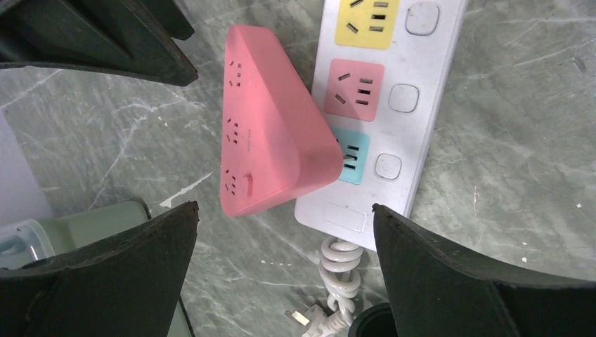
If image x increased to the left instead, would the x of the pink block seen at (282, 157) minus the x of the white power strip seen at (408, 40) be negative or positive?
=> Positive
Listing the pink block seen at (282, 157) and the white power strip seen at (408, 40) by position from left to right, someone accidentally reversed the order. Which ended up last, the pink block seen at (282, 157) or the white power strip seen at (408, 40)?
=> The pink block
